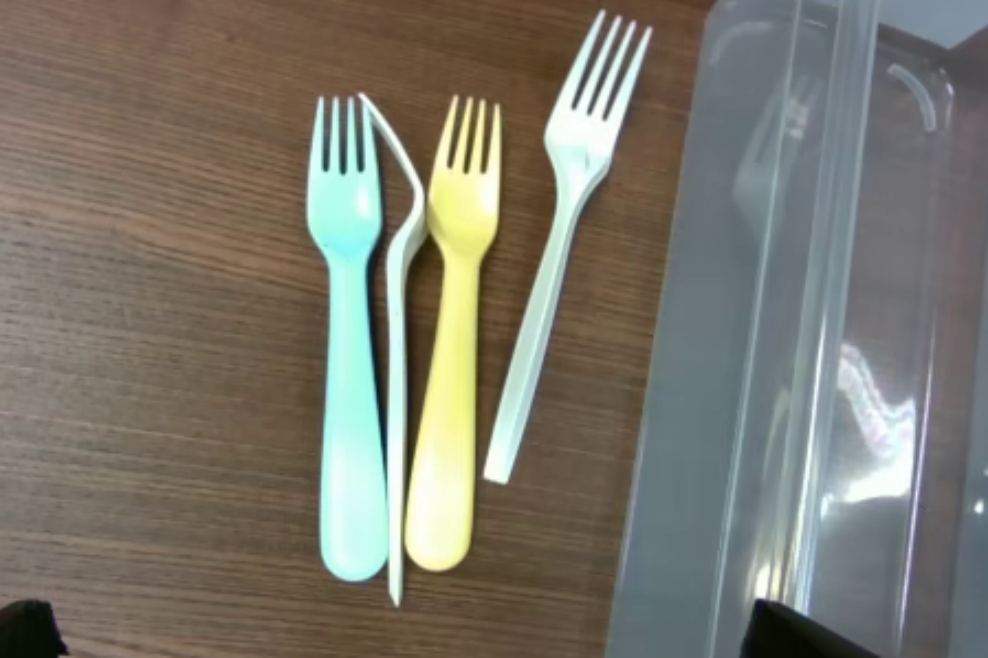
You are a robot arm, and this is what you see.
Q: Pushing the blue fork at [346, 194] in a straight line until it touches the thin white fork at [586, 119]: which way does the blue fork at [346, 194] travel in the camera's view, left or right?
A: right
Q: If the thin white fork at [586, 119] tows the blue fork at [346, 194] behind it, which way is the pair heading in the image, left or right?
A: right
